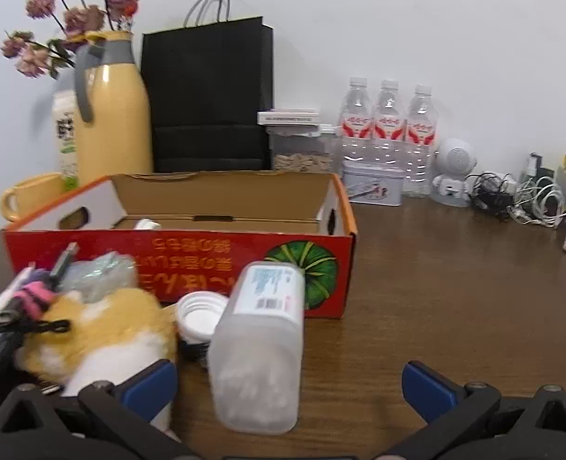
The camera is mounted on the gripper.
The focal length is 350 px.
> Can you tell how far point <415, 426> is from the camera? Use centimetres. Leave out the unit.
16.2
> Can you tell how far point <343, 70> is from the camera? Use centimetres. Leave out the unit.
63.6
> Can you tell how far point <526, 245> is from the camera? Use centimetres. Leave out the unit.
44.3
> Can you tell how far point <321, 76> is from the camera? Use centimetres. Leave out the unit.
64.7
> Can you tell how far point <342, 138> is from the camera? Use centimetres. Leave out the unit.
63.1
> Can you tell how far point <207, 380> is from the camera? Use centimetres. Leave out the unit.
19.7
